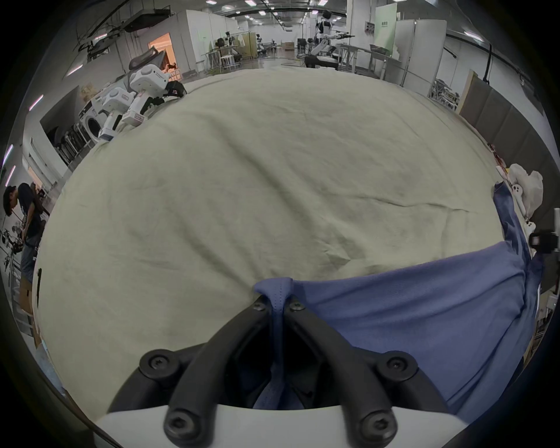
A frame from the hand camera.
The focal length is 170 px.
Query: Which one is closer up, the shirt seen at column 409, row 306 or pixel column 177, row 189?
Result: shirt seen at column 409, row 306
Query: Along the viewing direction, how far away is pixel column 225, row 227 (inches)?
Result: 5
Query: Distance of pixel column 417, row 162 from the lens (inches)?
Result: 6
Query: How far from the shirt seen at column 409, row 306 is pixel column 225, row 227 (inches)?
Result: 6
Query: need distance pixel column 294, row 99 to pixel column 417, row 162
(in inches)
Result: 9
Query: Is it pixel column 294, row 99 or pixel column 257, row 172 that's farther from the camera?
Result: pixel column 294, row 99
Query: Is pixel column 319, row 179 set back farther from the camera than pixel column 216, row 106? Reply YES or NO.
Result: NO
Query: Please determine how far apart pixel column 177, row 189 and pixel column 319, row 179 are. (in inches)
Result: 6
